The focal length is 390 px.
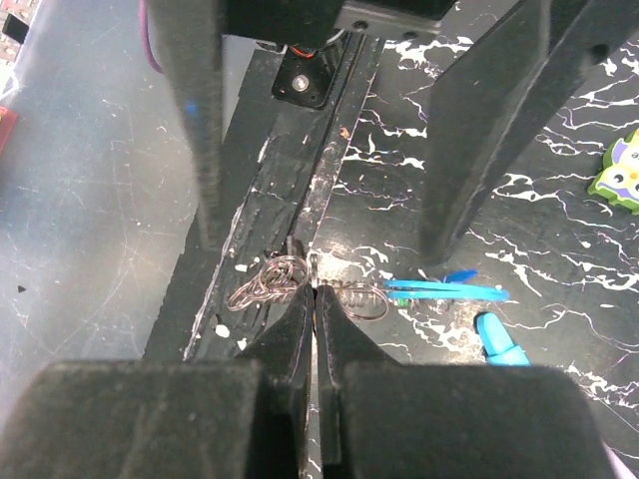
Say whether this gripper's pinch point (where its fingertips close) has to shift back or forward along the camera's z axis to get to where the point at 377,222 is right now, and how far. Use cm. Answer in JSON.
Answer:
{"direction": "forward", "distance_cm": 27.3}

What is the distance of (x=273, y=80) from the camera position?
47.2 centimetres

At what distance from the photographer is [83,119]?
537 mm

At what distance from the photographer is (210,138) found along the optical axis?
0.337 feet

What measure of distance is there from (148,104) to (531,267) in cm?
49.9

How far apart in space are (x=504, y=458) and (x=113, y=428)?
0.097ft

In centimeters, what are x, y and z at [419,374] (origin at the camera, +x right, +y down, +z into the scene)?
(0.8, 1.1, 3.3)

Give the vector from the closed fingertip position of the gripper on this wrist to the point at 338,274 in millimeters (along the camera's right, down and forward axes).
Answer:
(22, 14, 275)

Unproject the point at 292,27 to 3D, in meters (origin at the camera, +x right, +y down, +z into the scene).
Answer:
(-0.010, -0.075, 0.134)

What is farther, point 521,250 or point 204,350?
point 204,350

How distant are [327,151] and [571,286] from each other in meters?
0.285

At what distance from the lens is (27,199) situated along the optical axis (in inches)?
21.35

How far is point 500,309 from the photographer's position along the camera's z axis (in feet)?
1.253

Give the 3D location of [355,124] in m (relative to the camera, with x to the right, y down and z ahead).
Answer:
(0.041, -0.135, 0.442)

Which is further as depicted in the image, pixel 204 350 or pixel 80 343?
pixel 80 343

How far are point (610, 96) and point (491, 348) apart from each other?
27.6 centimetres

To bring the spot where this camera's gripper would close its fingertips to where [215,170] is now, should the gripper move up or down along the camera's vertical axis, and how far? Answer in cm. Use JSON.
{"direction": "up", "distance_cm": 4.0}

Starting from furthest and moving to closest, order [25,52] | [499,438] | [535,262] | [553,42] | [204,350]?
[25,52], [204,350], [535,262], [553,42], [499,438]

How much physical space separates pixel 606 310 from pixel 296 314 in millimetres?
374

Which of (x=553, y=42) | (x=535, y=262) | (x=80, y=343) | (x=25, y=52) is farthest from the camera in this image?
(x=25, y=52)

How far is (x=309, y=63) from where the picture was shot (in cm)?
46.0

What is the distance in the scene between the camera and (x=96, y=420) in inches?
1.19

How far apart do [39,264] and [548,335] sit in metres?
0.618

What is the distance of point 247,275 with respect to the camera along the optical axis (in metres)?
0.452

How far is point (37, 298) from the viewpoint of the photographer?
1.692ft

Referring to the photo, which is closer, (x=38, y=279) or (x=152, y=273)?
(x=152, y=273)

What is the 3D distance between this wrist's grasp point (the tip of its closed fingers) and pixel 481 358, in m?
0.296
